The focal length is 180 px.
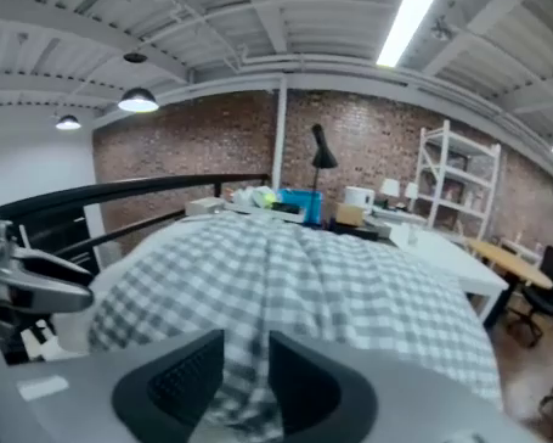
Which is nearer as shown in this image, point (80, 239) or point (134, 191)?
point (134, 191)

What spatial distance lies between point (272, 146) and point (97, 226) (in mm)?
6176

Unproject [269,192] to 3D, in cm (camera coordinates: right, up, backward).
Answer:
(-3.4, 14.2, -90.9)

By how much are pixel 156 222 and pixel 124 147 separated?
4.651 meters

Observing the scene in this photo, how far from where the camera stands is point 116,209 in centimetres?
423.9

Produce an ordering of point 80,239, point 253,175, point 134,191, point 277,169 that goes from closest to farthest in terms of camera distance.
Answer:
point 134,191
point 253,175
point 277,169
point 80,239

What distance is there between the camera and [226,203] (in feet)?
2.868

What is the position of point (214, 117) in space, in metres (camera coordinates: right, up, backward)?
(-1.061, 1.923, -3.035)

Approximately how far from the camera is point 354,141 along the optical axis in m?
2.666

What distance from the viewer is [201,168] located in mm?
3315

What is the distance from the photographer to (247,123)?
295.2cm

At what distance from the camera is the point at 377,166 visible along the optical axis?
104.78 inches

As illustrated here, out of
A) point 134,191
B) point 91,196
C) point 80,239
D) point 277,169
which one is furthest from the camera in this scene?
point 80,239

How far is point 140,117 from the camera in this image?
11.031ft

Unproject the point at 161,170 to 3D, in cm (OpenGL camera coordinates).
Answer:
(-250.5, 119.0, -354.6)

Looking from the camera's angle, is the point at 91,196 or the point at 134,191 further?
the point at 134,191

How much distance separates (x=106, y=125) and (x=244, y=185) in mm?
4732

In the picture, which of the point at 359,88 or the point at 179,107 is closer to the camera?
the point at 359,88

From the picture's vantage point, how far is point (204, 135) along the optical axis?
315.0cm

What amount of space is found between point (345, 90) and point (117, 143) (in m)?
5.370

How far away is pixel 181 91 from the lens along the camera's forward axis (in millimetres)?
2836

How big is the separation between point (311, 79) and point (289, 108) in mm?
579

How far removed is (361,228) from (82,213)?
7024 mm
